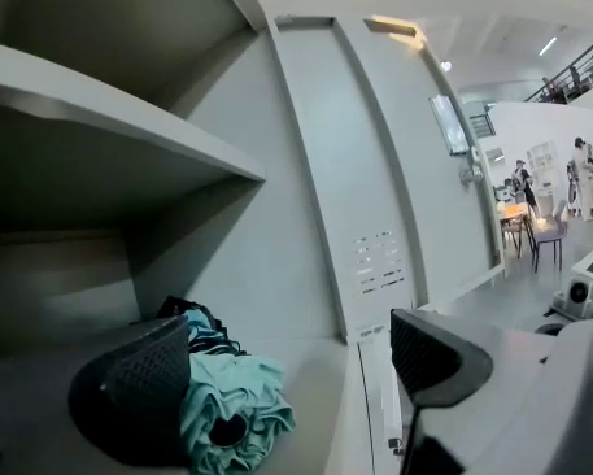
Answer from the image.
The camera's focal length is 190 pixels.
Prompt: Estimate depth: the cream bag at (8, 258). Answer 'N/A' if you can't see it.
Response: N/A

